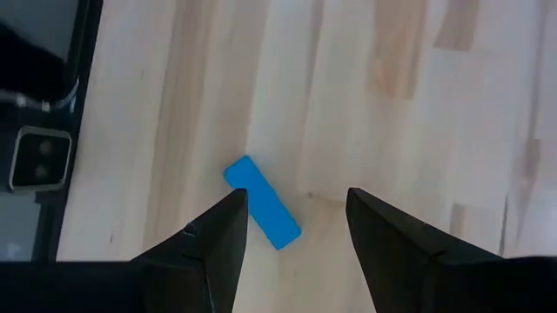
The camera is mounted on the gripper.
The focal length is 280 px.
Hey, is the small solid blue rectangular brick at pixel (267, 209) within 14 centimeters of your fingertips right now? yes
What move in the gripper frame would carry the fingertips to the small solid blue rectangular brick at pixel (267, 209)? left: 1.9 centimeters / down: 6.1 centimeters / forward: 9.4 centimeters
